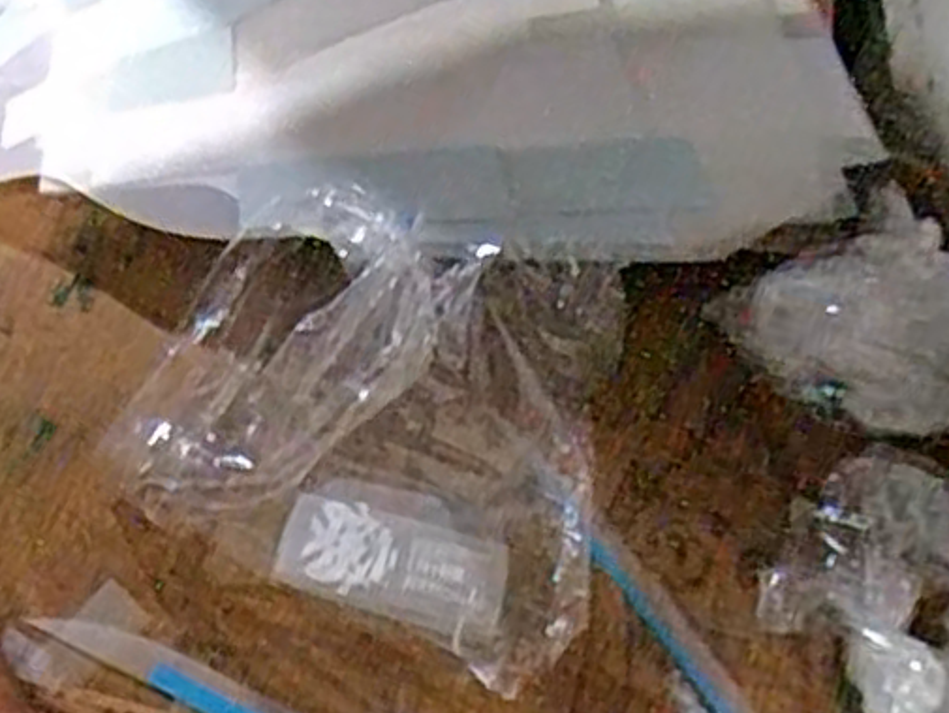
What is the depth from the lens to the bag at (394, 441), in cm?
55.6
